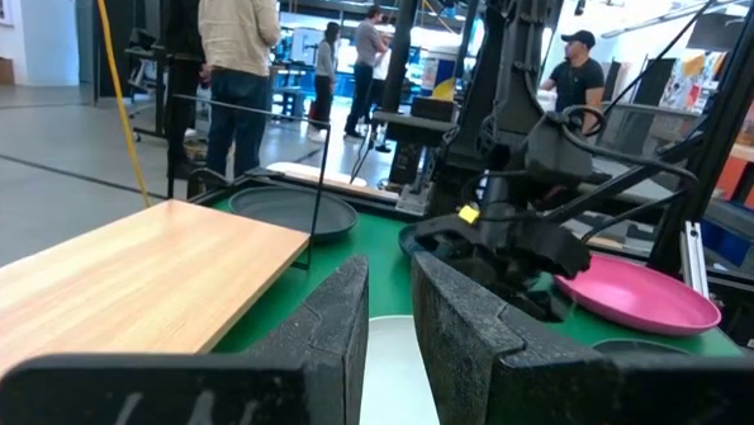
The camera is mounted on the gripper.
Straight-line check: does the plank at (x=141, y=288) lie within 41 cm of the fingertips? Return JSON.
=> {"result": true}
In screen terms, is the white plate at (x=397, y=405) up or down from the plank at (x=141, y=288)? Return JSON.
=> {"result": "down"}
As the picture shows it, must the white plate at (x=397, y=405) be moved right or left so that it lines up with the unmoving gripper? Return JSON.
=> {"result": "left"}
